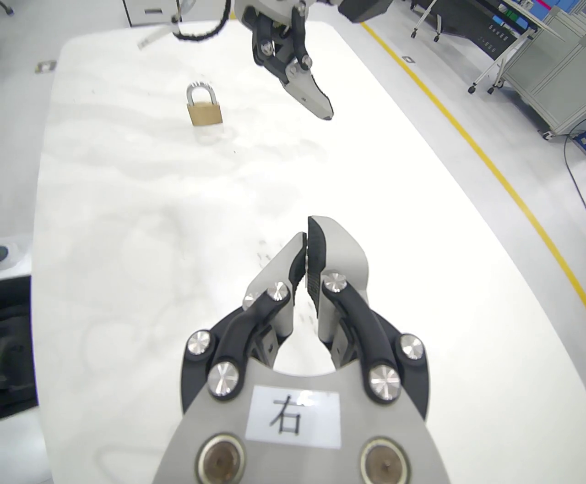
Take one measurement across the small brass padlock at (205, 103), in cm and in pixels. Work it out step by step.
Physical size ≈ 4.4 cm
Opposite edges: (187, 107), (216, 101)
Size in the image = √((216 − 187)² + (107 − 101)²) = 30 px
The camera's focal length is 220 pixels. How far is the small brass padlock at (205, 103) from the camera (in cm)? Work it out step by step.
Distance from the camera = focal length × physical size / size in the image = 220 × 4.4 / 30 = 32.3 cm
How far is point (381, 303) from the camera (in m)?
0.248
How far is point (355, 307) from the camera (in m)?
0.073
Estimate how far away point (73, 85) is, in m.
0.358
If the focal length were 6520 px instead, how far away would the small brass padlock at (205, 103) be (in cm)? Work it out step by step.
Distance from the camera = focal length × physical size / size in the image = 6520 × 4.4 / 30 = 956.3 cm
